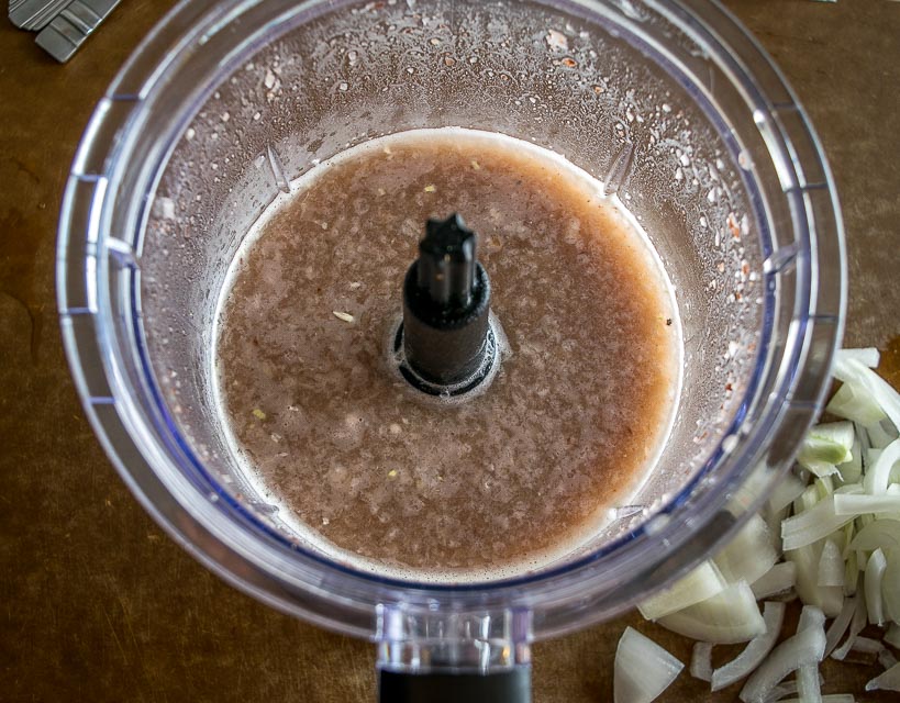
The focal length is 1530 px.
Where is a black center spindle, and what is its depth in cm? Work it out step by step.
Position in the image: (445, 307)
Endpoints: (445, 386), (450, 216)
Span in pixels = sqrt((450 - 445)**2 + (386 - 216)**2) = 170 px
True span ~ 4.9 cm
Distance = focal length * true span / span in pixels = 1530 * 4.9 / 170 = 44.1 cm
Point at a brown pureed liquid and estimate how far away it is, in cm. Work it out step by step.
Position in the image: (411, 442)
Endpoints: (217, 349), (678, 372)
Span in pixels = sqrt((678 - 217)**2 + (372 - 349)**2) = 462 px
True span ~ 14.9 cm
Distance = focal length * true span / span in pixels = 1530 * 14.9 / 462 = 49.3 cm
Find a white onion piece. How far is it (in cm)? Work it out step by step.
Position in the image: (720, 617)
Endpoints: (662, 625), (758, 612)
Span in pixels = sqrt((758 - 662)**2 + (625 - 612)**2) = 97 px
True span ~ 3.4 cm
Distance = focal length * true span / span in pixels = 1530 * 3.4 / 97 = 53.6 cm
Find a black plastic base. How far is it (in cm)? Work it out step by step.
Position in the image: (454, 388)
Endpoints: (398, 369), (496, 367)
Span in pixels = sqrt((496 - 398)**2 + (369 - 367)**2) = 98 px
True span ~ 3.2 cm
Distance = focal length * true span / span in pixels = 1530 * 3.2 / 98 = 50.0 cm
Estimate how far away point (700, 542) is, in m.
0.446
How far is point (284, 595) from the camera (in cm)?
44.3
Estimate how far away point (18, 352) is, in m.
0.550
